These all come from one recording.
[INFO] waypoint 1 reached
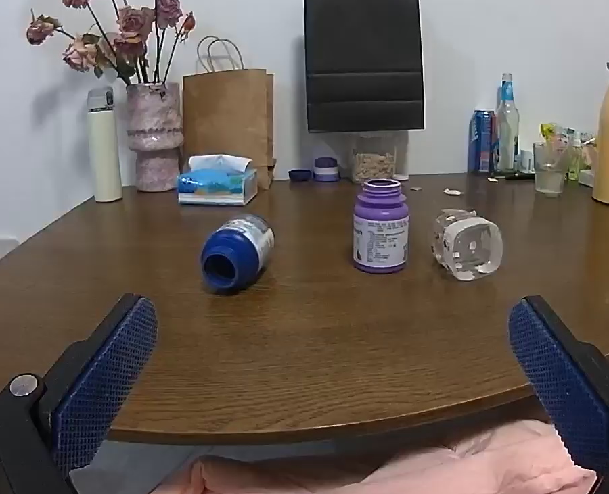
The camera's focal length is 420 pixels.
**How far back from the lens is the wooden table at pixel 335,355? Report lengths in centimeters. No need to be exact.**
About 33 centimeters.

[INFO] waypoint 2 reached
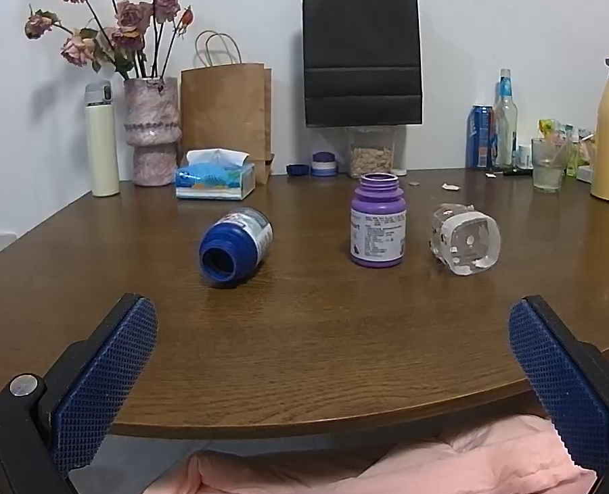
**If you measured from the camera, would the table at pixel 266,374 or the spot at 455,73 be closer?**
The table at pixel 266,374.

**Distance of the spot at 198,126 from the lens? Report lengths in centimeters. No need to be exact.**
About 88 centimeters.

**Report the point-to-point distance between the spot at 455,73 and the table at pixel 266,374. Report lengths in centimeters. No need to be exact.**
About 92 centimeters.

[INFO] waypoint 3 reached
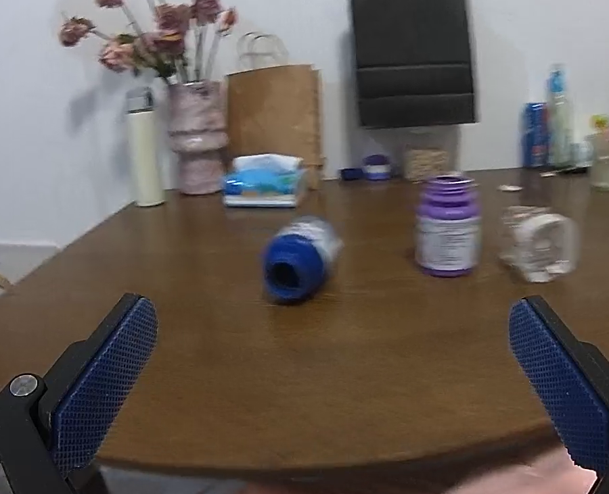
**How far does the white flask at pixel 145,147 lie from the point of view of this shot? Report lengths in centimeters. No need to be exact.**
About 76 centimeters.

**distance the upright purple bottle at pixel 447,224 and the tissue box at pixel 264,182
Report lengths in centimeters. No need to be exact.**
About 39 centimeters.

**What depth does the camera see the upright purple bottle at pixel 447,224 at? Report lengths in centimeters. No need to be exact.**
About 40 centimeters.

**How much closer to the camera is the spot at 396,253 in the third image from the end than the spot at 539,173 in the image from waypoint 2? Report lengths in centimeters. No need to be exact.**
30 centimeters.

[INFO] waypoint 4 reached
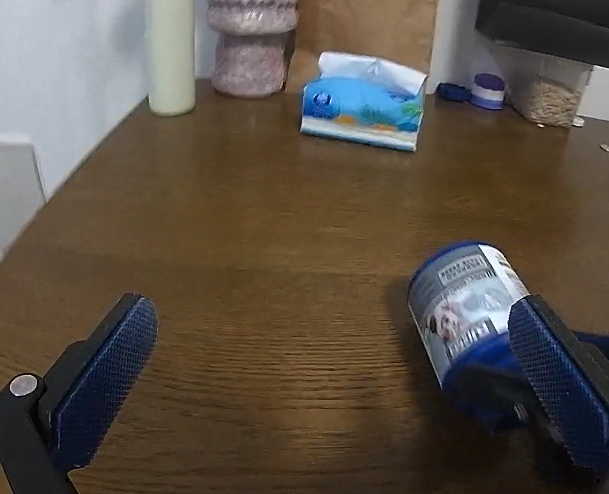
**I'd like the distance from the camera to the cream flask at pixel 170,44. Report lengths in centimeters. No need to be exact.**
About 44 centimeters.

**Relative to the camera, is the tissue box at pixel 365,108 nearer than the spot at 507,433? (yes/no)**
No.

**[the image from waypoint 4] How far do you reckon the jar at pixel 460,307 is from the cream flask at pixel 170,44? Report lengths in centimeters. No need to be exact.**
About 43 centimeters.

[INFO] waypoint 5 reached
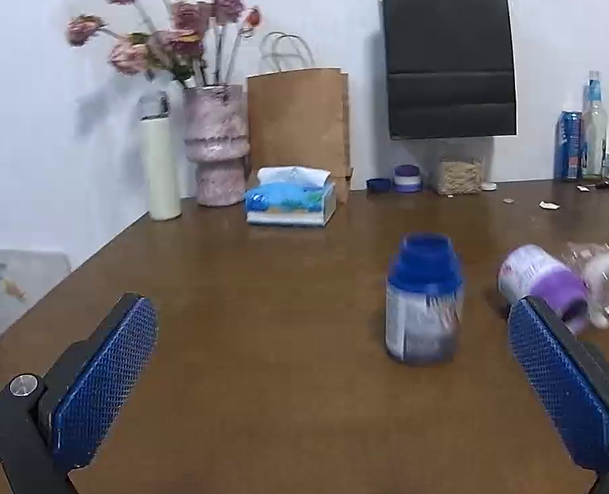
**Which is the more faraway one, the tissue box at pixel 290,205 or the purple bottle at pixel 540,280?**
The tissue box.

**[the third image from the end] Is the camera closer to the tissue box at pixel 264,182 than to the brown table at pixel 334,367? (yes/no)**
No.

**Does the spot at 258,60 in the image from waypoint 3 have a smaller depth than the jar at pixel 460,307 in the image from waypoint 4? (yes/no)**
No.

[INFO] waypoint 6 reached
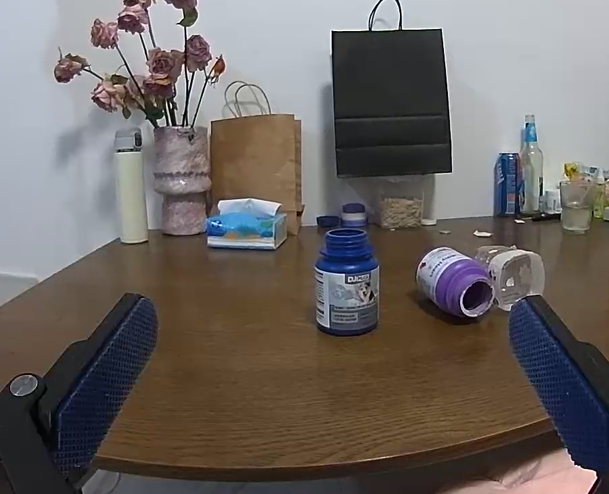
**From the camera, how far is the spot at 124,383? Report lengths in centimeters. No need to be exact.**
About 9 centimeters.

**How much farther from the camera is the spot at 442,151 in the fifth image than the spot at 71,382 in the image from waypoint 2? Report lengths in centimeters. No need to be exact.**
75 centimeters.

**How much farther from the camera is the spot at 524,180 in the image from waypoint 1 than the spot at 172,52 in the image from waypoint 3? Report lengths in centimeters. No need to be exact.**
19 centimeters.

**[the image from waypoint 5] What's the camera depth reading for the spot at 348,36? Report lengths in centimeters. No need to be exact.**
About 78 centimeters.

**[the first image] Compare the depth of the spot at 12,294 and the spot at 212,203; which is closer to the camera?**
The spot at 12,294.

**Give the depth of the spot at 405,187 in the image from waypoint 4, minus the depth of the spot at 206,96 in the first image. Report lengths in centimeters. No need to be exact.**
-48 centimeters.

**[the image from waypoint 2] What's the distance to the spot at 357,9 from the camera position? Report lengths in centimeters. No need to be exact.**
About 75 centimeters.

